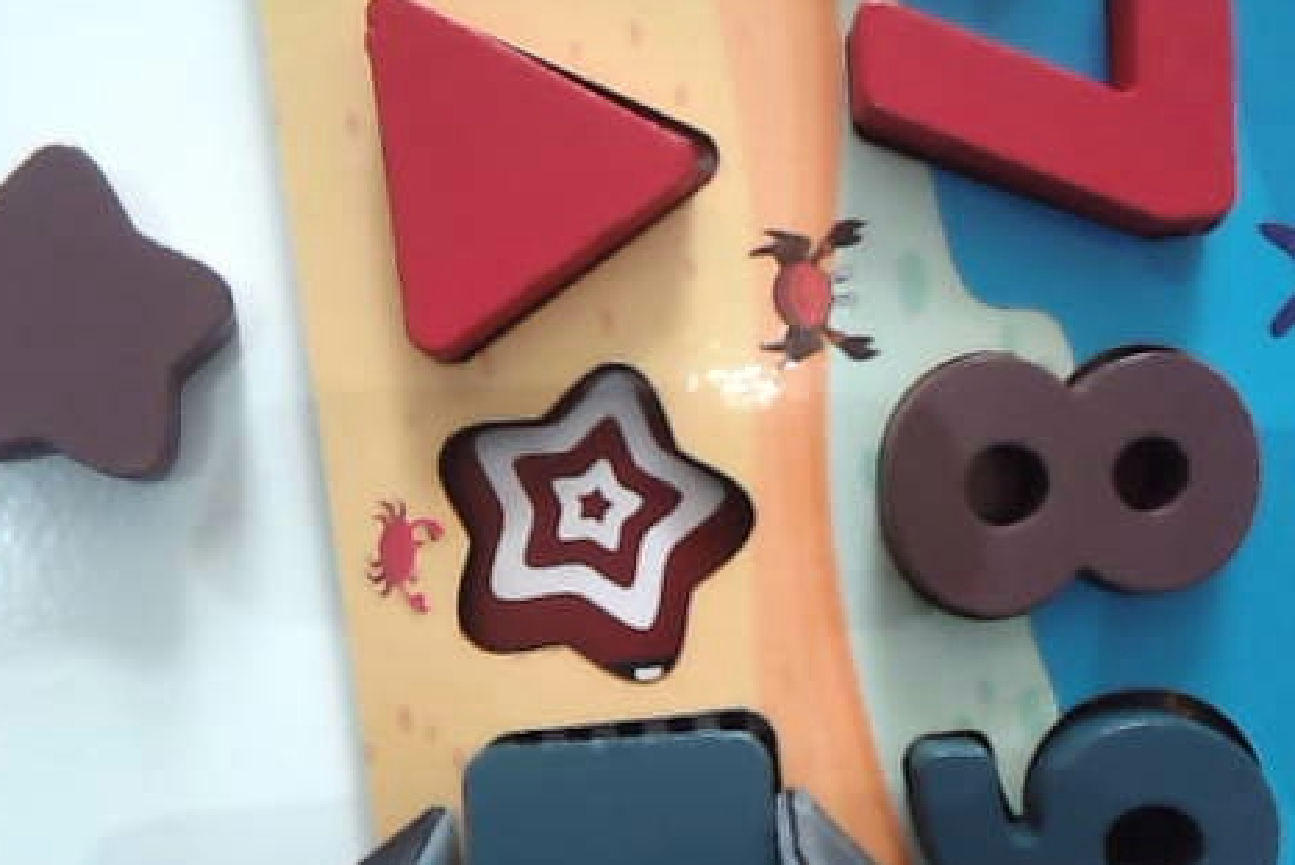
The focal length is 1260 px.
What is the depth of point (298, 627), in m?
0.137
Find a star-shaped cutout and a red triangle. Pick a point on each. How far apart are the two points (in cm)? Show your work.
Star-shaped cutout: pixel (59, 329), depth ≈ 12.0 cm
Red triangle: pixel (523, 171), depth ≈ 12.2 cm
Gap in the image plane ≈ 4.6 cm
Depth gap = 12.2 − 12.0 = 0.2 cm
Straight-line distance = √(gap in the image plane² + depth gap²) = √(4.6² + 0.2²) = 4.6 cm
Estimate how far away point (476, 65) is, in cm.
12.1
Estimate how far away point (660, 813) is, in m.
0.119
